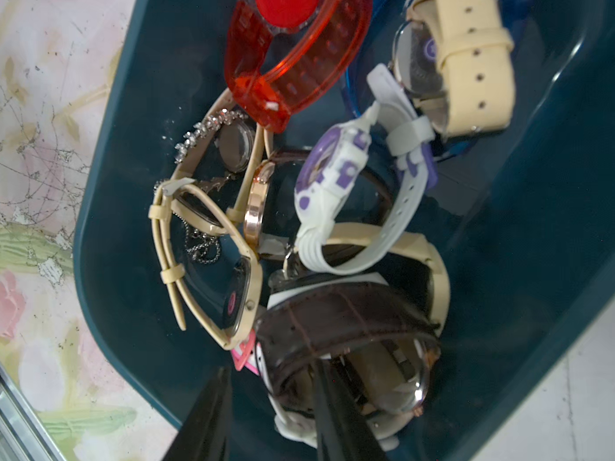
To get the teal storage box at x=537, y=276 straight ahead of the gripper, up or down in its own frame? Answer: It's up.
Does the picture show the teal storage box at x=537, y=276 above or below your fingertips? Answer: The teal storage box at x=537, y=276 appears above the fingertips in the picture.
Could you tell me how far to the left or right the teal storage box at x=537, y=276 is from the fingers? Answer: Looks like 7.9 centimetres right.
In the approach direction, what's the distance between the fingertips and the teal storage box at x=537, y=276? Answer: 0.9 centimetres or so.
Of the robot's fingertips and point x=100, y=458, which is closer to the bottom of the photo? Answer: Point x=100, y=458 is nearer the bottom of the photo than the robot's fingertips.
